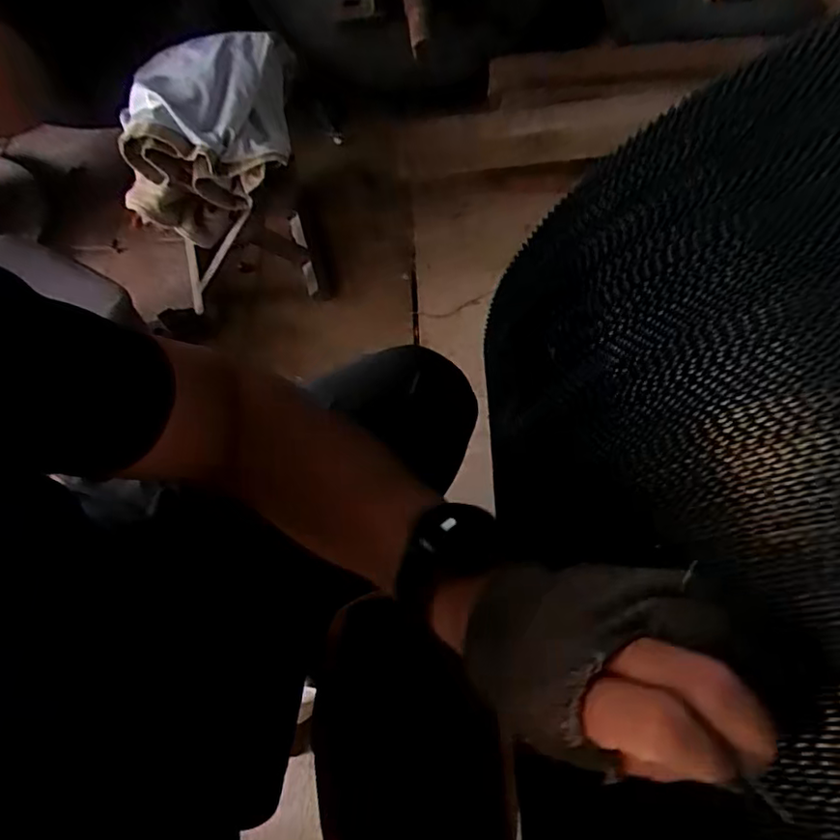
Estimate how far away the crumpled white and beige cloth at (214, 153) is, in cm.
90.0
